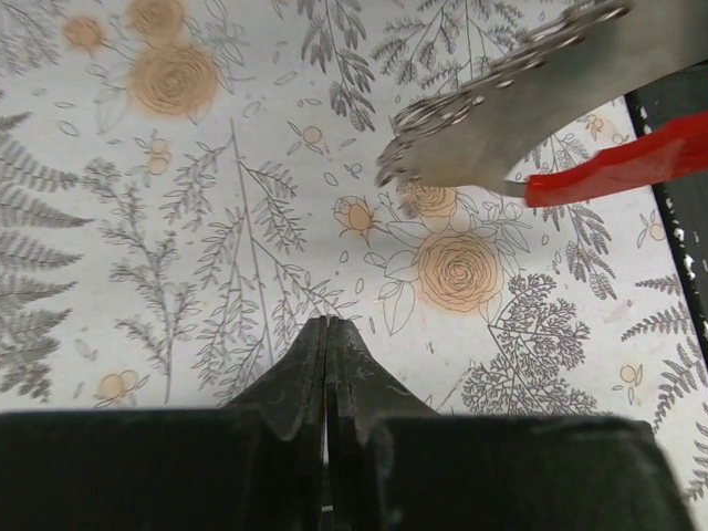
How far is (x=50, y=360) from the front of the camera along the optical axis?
20.4cm

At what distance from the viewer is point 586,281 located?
0.755ft

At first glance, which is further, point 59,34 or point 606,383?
point 59,34

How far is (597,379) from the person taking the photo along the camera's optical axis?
0.219m

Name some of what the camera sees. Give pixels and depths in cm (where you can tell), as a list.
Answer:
- keyring [533,105]
- red strap [689,128]: 13.8 cm

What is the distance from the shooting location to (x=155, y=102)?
0.237m

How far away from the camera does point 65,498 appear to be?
1.14 inches

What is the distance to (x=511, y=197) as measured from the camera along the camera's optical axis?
0.230m

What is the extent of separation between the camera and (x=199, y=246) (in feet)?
0.725

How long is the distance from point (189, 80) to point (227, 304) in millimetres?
119

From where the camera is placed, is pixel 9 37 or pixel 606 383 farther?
pixel 9 37

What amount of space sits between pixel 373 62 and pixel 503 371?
0.169 metres

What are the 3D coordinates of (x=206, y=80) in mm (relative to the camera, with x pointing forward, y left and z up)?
(242, 76, 95)

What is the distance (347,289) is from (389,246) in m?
0.029

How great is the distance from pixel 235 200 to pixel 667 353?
21.6 cm

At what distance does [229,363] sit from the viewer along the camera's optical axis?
209mm

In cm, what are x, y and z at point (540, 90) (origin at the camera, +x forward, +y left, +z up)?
(14.8, -5.7, 5.4)

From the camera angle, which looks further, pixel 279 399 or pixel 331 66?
pixel 331 66
